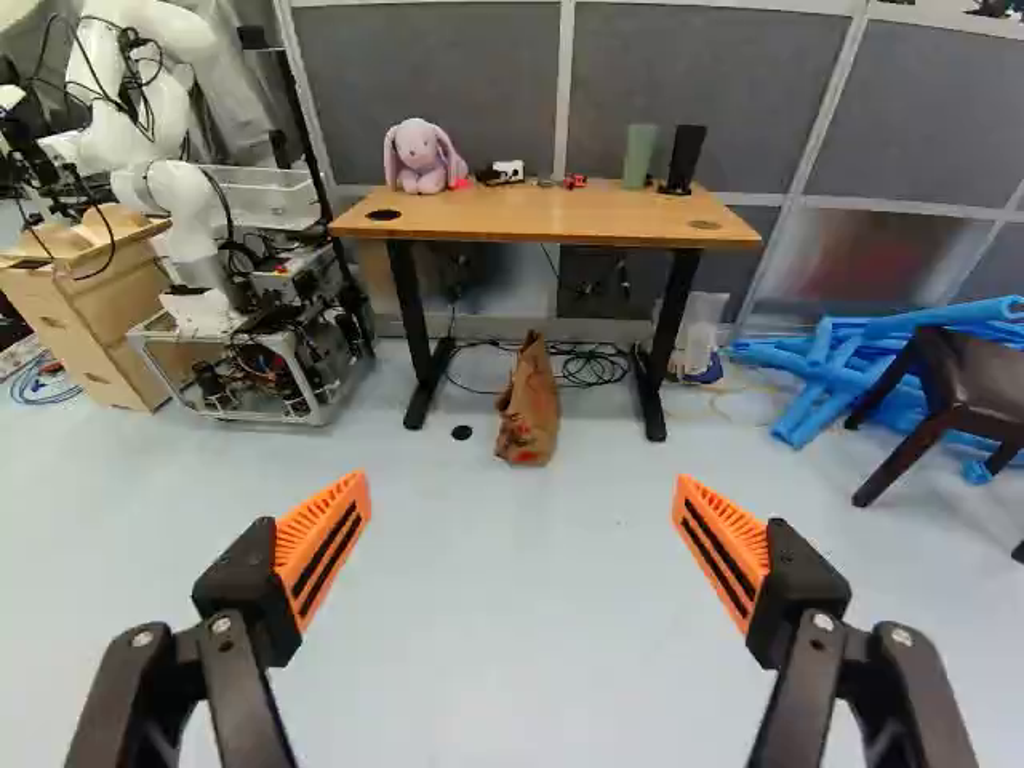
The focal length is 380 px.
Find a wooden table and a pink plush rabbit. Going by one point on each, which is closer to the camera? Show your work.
Wooden table: at (544, 218), depth ≈ 99.9 cm
Pink plush rabbit: at (424, 156), depth ≈ 110.7 cm
Compare the depths: 99.9 < 110.7
Answer: wooden table
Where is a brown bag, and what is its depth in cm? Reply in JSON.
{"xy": [528, 408], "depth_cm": 115.8}
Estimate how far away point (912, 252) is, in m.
1.52
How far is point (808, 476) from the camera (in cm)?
126.7
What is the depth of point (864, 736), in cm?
9.6
